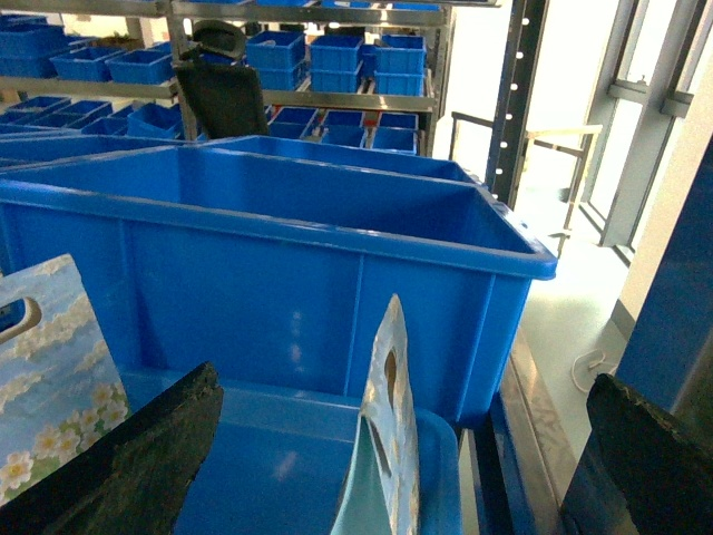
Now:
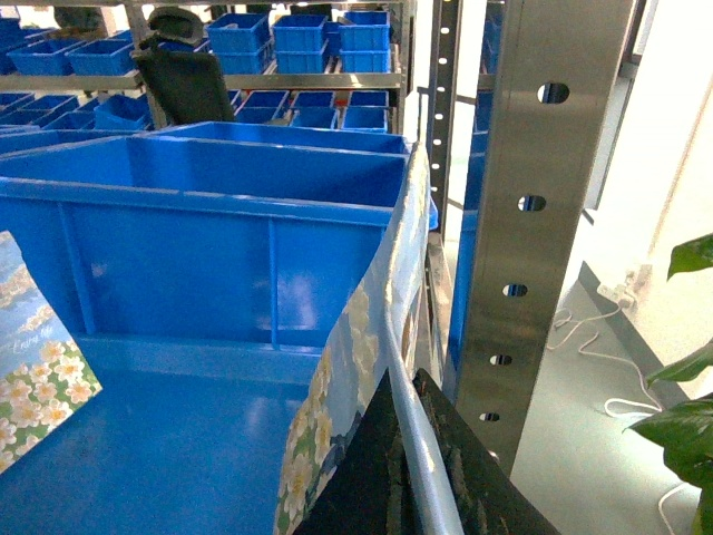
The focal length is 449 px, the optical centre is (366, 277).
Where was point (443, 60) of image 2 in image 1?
[515, 86]
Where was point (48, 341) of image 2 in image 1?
[99, 383]
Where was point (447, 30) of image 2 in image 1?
[521, 55]
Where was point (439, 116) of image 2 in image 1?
[504, 144]
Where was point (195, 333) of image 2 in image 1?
[254, 376]
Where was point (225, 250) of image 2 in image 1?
[302, 286]
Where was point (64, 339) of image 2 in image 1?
[113, 380]
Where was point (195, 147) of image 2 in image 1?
[249, 162]
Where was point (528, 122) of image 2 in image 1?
out of view
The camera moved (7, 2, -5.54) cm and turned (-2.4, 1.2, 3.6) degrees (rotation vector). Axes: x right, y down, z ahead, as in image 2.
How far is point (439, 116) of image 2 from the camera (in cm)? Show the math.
In image 1: (504, 144)
Lens distortion: small
Corrected for the turn = (504, 144) rotated by (2.4, -1.2, -3.6) degrees = (486, 116)
Parallax in x = 486 - 439 = 47 px
Pixels from centre = 486 - 366 = 120 px
Depth = (focal length * move right - pixels from centre * move ahead) / parallax = (449 * 7 - 120 * (-5.54)) / 47 = (3143 - (-664.8)) / 47 = 3807.8 / 47 = 81.0 cm
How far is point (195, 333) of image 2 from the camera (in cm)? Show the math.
In image 1: (254, 376)
Lens distortion: small
Corrected for the turn = (254, 376) rotated by (2.4, -1.2, -3.6) degrees = (251, 364)
Parallax in x = 251 - 195 = 56 px
Pixels from centre = 251 - 366 = -115 px
Depth = (focal length * move right - pixels from centre * move ahead) / parallax = (449 * 7 - (-115) * (-5.54)) / 56 = (3143 - 637.1) / 56 = 2505.9 / 56 = 44.7 cm
